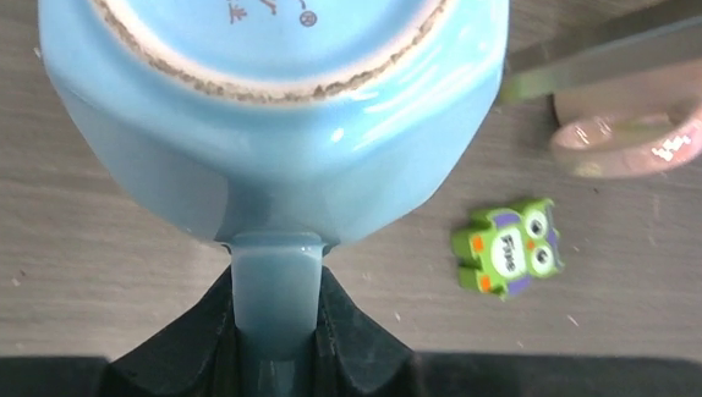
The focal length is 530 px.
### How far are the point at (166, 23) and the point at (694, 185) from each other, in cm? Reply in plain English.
They're about 48.3 centimeters apart.

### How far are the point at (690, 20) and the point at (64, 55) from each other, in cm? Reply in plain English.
They're about 14.4 centimeters apart.

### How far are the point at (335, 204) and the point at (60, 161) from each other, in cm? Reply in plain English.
They're about 21.2 centimeters apart.

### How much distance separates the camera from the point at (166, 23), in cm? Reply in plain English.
The point at (166, 23) sits about 5.8 centimeters away.

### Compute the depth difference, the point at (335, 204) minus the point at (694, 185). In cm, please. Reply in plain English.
Around -37.3 centimeters, I think.

